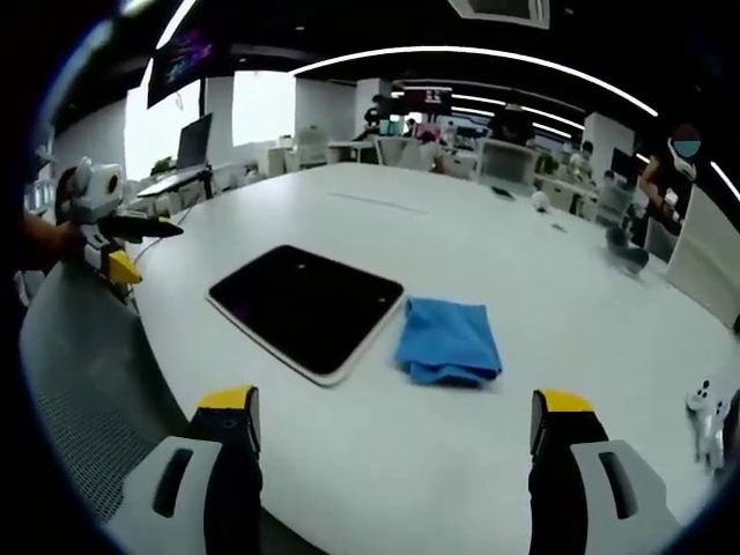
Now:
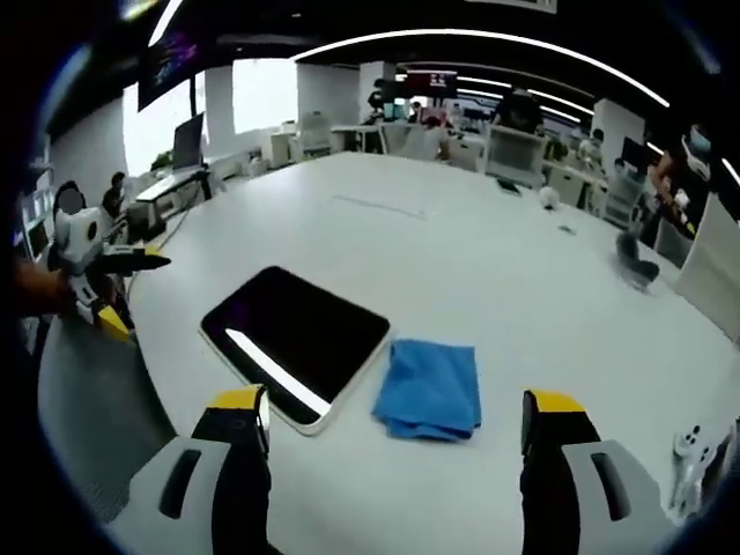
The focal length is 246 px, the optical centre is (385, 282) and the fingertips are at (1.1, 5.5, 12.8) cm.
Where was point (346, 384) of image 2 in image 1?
[363, 338]
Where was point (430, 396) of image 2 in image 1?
[450, 342]
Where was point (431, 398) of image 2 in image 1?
[452, 344]
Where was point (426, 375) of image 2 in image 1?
[443, 326]
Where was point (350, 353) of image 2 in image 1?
[367, 311]
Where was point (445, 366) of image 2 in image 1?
[460, 320]
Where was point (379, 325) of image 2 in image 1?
[393, 289]
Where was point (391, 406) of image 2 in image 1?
[412, 352]
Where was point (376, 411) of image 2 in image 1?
[397, 356]
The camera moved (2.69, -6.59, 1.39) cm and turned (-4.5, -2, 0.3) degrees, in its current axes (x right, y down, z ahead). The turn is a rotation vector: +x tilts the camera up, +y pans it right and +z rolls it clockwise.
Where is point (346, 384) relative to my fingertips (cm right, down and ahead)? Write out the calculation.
Same point in image 1: (363, 338)
Lens distortion: too large to triangulate
Depth by eye ≈ 22.4 cm
Right of the camera ≈ -3.9 cm
Down from the camera ≈ 10.0 cm
Offset = (right, down, depth) - fingertips = (-3.9, 10.0, 22.4) - (1.1, 5.5, 12.8) = (-5.0, 4.5, 9.6) cm
Would the fingertips close on that exact spot? no
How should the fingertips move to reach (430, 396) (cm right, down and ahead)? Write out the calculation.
Same point in image 1: (450, 342)
Lens distortion: too large to triangulate
Depth by eye ≈ 20.6 cm
Right of the camera ≈ 4.1 cm
Down from the camera ≈ 10.5 cm
Offset = (right, down, depth) - fingertips = (4.1, 10.5, 20.6) - (1.1, 5.5, 12.8) = (3.0, 5.0, 7.8) cm
Would the fingertips close on that exact spot? no
